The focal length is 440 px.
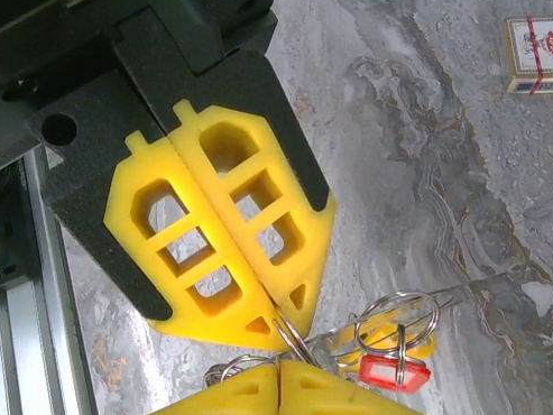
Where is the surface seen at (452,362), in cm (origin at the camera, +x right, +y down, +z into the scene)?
(10.8, 9.5, 26.4)

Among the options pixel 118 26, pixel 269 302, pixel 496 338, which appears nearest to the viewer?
pixel 118 26

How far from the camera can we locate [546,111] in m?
0.325

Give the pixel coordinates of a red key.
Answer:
(394,372)

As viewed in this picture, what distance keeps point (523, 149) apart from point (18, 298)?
386mm

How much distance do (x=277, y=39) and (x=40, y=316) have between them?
11.62 inches

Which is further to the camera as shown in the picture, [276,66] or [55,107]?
[276,66]

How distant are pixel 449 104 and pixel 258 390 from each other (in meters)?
0.314

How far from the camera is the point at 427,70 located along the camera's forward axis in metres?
0.354

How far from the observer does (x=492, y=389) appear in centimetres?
25.5

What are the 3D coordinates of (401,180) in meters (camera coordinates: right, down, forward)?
(0.090, -0.020, 0.318)

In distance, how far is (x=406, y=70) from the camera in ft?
1.171

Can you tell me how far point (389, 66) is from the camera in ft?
1.182

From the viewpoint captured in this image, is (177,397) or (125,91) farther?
(177,397)

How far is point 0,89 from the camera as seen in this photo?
7.6cm

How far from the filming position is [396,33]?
373 millimetres

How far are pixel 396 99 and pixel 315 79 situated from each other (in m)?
0.068

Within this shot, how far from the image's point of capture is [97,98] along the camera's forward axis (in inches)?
3.26
